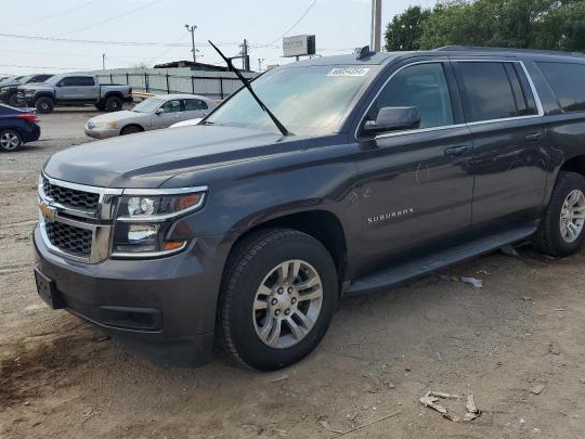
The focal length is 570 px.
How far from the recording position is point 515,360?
3649mm

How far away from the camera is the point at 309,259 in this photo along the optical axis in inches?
135

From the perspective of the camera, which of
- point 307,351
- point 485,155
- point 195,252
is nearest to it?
point 195,252

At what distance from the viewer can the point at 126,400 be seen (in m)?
3.29

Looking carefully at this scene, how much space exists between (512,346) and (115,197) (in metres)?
2.73

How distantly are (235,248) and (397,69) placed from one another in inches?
71.9

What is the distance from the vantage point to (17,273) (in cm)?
533

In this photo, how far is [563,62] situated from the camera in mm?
5536

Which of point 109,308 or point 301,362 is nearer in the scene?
point 109,308

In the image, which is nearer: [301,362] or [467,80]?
[301,362]

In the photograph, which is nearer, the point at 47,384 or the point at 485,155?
the point at 47,384

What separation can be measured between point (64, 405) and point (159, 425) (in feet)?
1.97

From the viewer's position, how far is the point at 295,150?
3.46m

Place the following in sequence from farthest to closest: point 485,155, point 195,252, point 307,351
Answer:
point 485,155 > point 307,351 > point 195,252

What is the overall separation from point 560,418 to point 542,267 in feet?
8.57

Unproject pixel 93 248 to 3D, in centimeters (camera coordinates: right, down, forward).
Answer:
(-105, 15, 306)

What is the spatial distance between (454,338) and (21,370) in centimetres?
282

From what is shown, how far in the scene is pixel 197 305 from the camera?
3.01 metres

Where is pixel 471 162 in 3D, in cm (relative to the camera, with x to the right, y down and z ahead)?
(139, -44, 437)

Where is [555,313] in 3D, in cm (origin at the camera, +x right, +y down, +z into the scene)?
(203, 73, 436)

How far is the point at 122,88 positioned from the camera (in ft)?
99.0

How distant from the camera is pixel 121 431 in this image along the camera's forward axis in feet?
9.85

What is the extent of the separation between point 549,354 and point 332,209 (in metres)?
1.74
